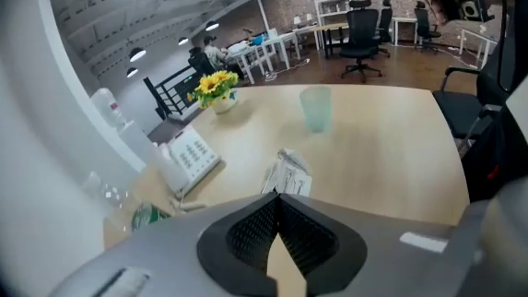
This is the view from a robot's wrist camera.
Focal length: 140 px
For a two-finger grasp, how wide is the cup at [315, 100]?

2.8 inches

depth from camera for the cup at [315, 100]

13.2 inches

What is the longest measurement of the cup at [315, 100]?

4.8 inches

